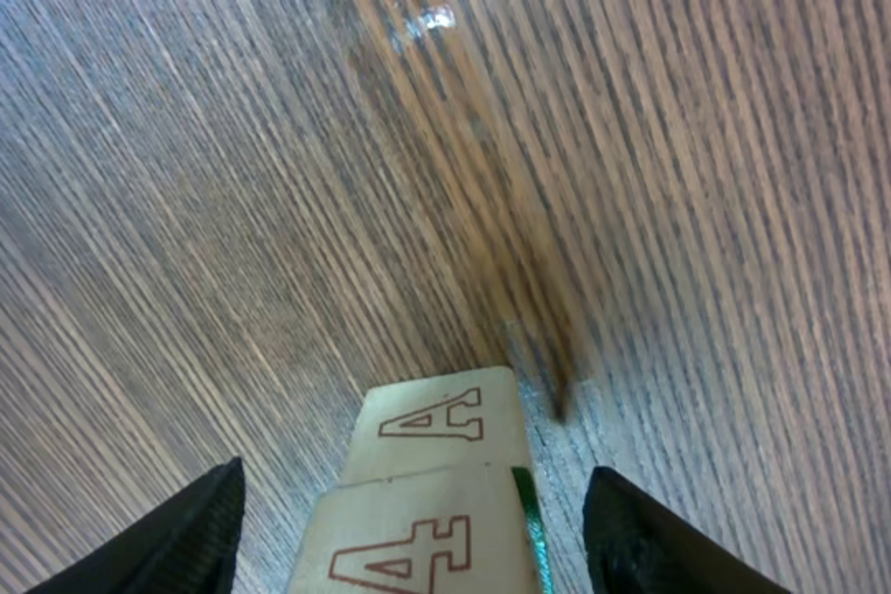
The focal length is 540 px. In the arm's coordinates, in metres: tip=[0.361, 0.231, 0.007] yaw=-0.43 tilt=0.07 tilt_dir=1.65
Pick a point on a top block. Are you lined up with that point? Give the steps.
Top block: at (439, 421)
Where the gripper would land: (416, 432)
Gap right in the picture ≈ 0.005 m
Gap up in the picture ≈ 0.014 m
Picture right, in the arm's axes = (cos(yaw), sin(yaw)) = (cos(-0.43), sin(-0.43)) = (0.909, -0.417)
Picture up, in the arm's axes = (-sin(yaw), cos(yaw)) = (0.417, 0.909)
Move = gap right * picture right + gap up * picture up = 0.005 * (0.909, -0.417) + 0.014 * (0.417, 0.909) = (0.010, 0.011) m
Goal = tip + move = (0.361, 0.231) + (0.010, 0.011) = (0.371, 0.242) m
Distance to move = sqrt(0.010^2 + 0.011^2) = 0.015 m
Lined up (within 0.02 m)? 0.015 < 0.02, so yes
